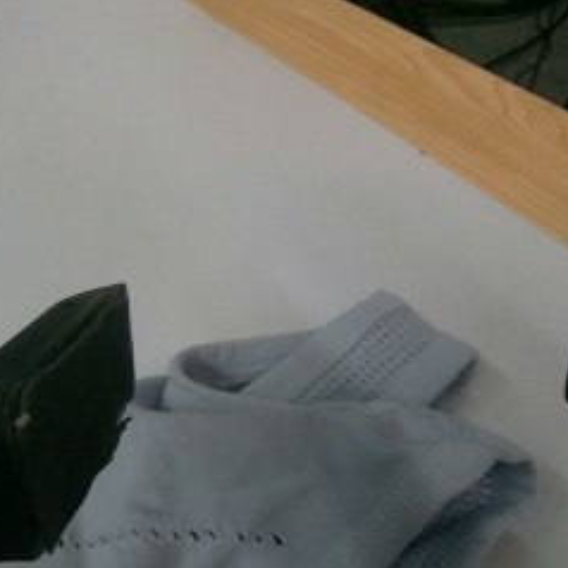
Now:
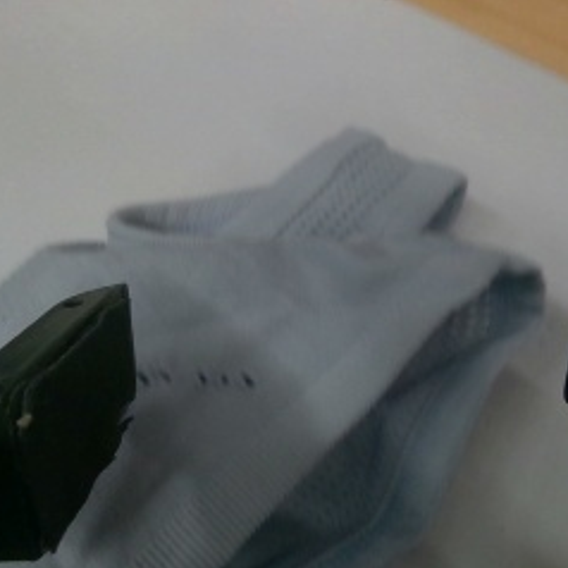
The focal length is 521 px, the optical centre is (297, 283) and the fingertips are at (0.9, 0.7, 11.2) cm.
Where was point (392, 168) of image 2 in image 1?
[418, 335]
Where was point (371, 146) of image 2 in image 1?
[401, 311]
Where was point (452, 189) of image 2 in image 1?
[465, 364]
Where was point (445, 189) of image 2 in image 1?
[459, 363]
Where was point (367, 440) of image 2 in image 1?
out of view
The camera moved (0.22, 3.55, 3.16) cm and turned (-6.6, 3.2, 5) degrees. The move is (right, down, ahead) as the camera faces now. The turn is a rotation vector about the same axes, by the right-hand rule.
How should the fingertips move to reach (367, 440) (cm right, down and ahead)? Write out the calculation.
Match in image 1: out of view, so can't triangulate
Depth ≈ 12.9 cm
Right of the camera = (x - centre x) * depth / focal length = (367 - 297) * 12.9 / 521 = 1.7 cm
Down from the camera = (y - centre y) * depth / focal length = (440 - 283) * 12.9 / 521 = 3.9 cm
From the fingertips = (right, down, depth) - fingertips = (1.7, 3.9, 12.9) - (0.9, 0.7, 11.2) = (0.8, 3.2, 1.7) cm
Between the fingers? no
